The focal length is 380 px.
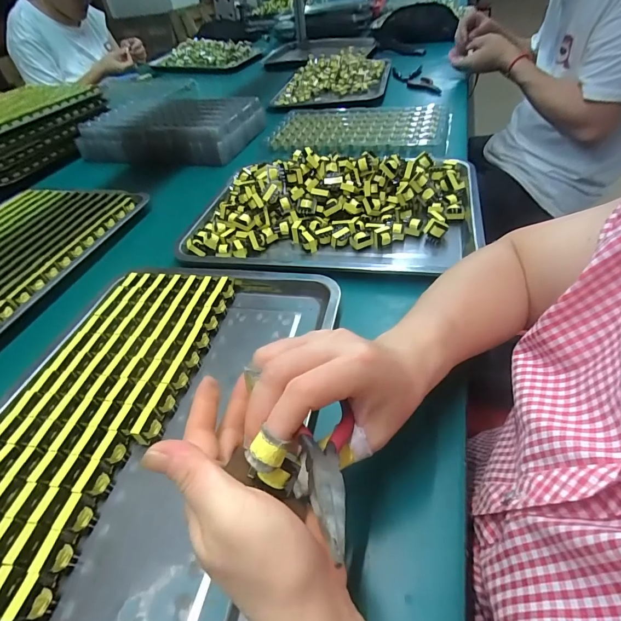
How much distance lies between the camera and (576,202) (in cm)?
91.3

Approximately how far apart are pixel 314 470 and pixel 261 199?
0.404 metres

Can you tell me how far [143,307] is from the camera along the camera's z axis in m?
0.422

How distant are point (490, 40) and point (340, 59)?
1.282 ft

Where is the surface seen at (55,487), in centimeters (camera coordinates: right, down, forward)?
(-18.9, 13.1, 27.9)

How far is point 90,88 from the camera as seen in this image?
0.870 metres

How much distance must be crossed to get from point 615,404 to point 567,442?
0.032 metres

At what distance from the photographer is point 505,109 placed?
1.258 meters

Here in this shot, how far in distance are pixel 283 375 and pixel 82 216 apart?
0.561m

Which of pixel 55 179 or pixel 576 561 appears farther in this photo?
pixel 55 179

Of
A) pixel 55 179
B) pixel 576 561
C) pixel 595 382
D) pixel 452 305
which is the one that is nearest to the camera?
pixel 576 561

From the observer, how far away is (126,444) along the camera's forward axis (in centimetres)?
31.6

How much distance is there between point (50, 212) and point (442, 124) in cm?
69.7

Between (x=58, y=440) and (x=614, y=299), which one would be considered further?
(x=58, y=440)

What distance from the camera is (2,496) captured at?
28.2cm

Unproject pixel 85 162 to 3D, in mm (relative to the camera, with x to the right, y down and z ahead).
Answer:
(-500, -328, 837)

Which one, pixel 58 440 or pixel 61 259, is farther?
pixel 61 259

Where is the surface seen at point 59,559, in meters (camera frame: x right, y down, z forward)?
(-0.168, 0.166, 0.251)

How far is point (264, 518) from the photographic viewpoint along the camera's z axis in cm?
16.1

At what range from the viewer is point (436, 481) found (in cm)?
28.4

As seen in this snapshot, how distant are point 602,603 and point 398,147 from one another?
650 mm

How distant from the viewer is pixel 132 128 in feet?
2.500

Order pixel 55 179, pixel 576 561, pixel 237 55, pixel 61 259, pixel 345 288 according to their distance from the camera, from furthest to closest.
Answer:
pixel 237 55 → pixel 55 179 → pixel 61 259 → pixel 345 288 → pixel 576 561
